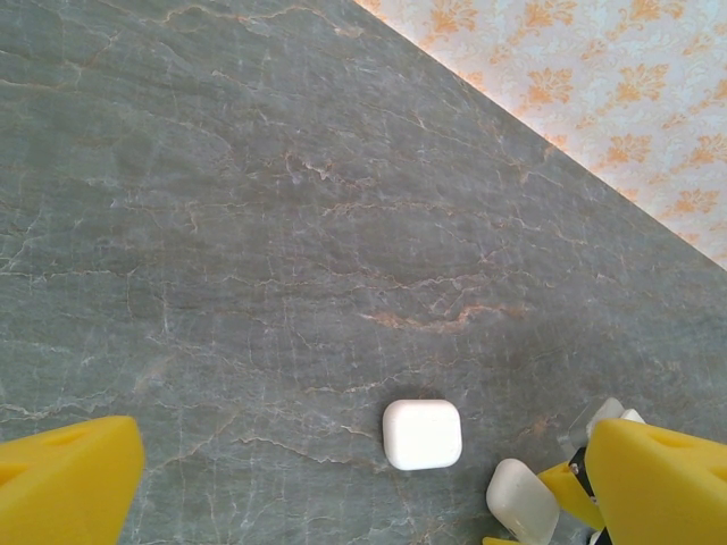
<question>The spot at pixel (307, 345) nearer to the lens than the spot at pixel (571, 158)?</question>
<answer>yes</answer>
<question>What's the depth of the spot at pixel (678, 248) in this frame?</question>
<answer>~617 mm</answer>
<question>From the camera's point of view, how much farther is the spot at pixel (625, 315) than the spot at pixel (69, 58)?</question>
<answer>~210 mm</answer>
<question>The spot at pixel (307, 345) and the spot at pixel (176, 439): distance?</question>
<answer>~95 mm</answer>
